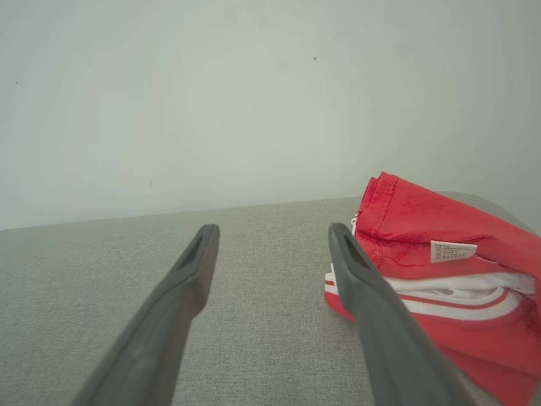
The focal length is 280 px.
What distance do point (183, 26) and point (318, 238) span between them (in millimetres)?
403

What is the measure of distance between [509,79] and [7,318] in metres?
0.798

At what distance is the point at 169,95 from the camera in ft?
1.710

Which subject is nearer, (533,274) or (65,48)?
(533,274)

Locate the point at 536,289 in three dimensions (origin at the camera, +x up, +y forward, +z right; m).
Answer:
(-0.054, 0.158, 0.167)

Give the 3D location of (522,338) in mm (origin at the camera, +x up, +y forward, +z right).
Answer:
(-88, 162, 164)

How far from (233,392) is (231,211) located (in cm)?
28.8

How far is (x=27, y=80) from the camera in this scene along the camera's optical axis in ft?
1.721

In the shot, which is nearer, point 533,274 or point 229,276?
point 533,274

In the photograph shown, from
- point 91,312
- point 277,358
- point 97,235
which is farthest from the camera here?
point 97,235

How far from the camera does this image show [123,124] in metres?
0.552

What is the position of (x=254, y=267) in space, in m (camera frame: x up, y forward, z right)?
(-0.075, 0.319, -0.019)

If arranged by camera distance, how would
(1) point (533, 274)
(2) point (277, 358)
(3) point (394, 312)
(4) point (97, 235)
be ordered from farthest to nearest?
(4) point (97, 235)
(2) point (277, 358)
(1) point (533, 274)
(3) point (394, 312)

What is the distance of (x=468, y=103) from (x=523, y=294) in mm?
417

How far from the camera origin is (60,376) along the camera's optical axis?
0.240 m

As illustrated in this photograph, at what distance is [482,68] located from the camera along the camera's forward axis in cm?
44.7

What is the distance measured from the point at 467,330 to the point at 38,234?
0.662 meters

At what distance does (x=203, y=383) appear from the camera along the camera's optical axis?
0.213 m

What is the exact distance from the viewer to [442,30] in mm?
434

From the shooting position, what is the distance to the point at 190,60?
0.493m

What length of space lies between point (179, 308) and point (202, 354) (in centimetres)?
19.1

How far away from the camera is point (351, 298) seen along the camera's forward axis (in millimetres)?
85

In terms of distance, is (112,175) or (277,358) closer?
(277,358)
